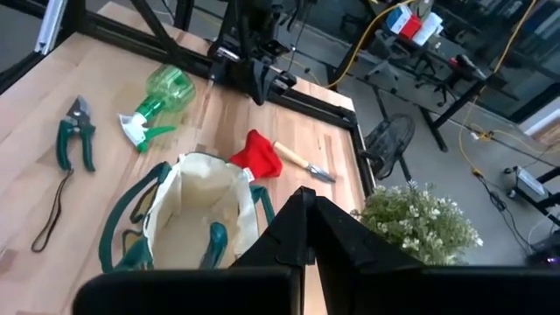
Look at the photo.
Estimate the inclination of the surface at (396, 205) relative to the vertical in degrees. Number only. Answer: 37
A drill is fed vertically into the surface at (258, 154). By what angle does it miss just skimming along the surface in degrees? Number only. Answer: 66
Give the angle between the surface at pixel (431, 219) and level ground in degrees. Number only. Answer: 19
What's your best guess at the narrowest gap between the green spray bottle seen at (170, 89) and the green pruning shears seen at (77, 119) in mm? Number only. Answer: 43
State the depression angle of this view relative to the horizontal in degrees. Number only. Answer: 42
